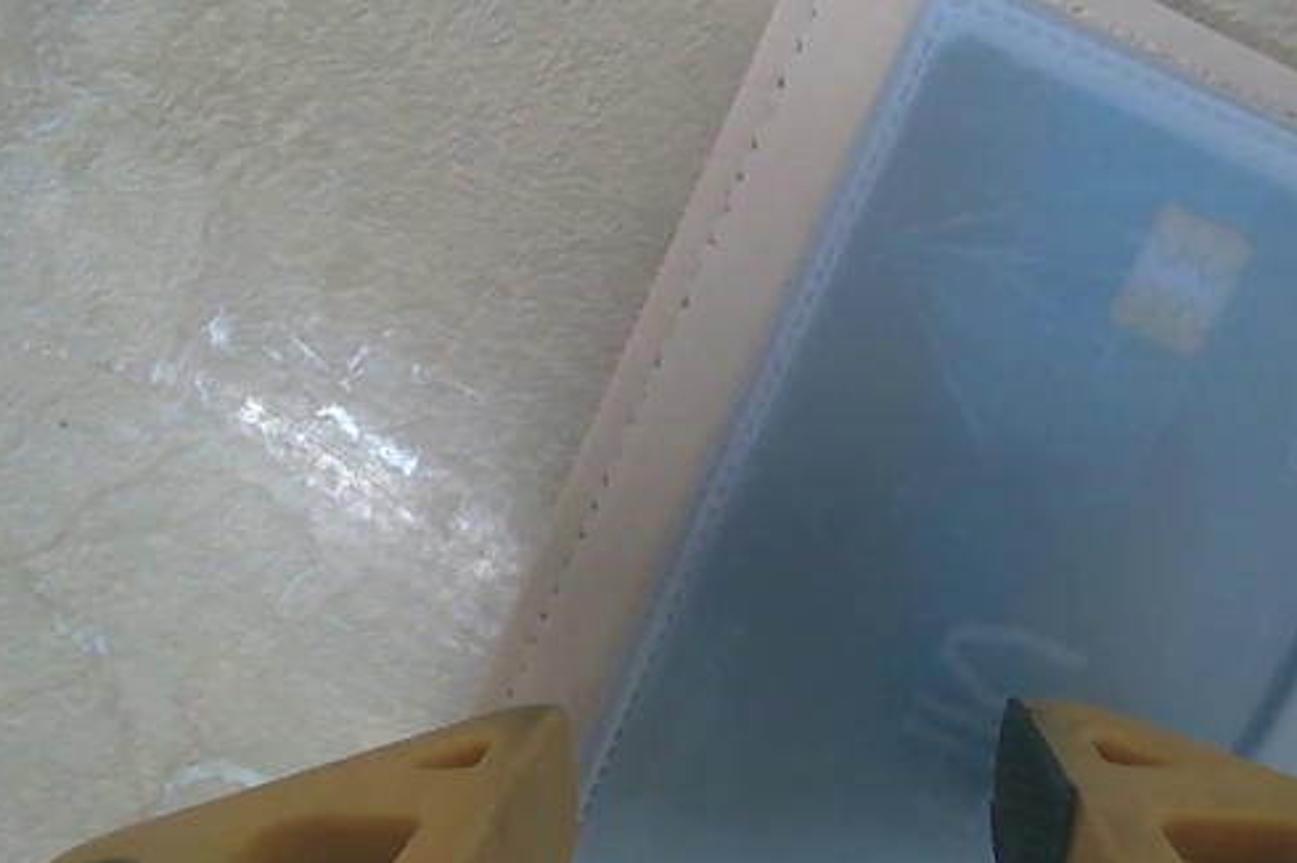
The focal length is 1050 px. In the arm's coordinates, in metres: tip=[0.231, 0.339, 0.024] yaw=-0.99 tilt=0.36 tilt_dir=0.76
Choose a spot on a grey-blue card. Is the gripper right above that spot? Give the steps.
Grey-blue card: pixel (1136, 464)
Where the gripper would land: (796, 726)
Gap right in the image ≈ 0.029 m
Gap up in the image ≈ 0.026 m
Image right, in the arm's axes = (cos(yaw), sin(yaw)) = (cos(-0.99), sin(-0.99)) = (0.549, -0.836)
Image up, in the arm's axes = (-sin(yaw), cos(yaw)) = (0.836, 0.549)
Move = gap right × image right + gap up × image up = 0.029 × (0.549, -0.836) + 0.026 × (0.836, 0.549) = (0.038, -0.010) m
Target = tip + move = (0.231, 0.339) + (0.038, -0.010) = (0.269, 0.329) m
Distance to move = √(0.038² + (-0.010)²) = 0.039 m
Lined up (within 0.02 m)? 0.039 ≥ 0.02, so no
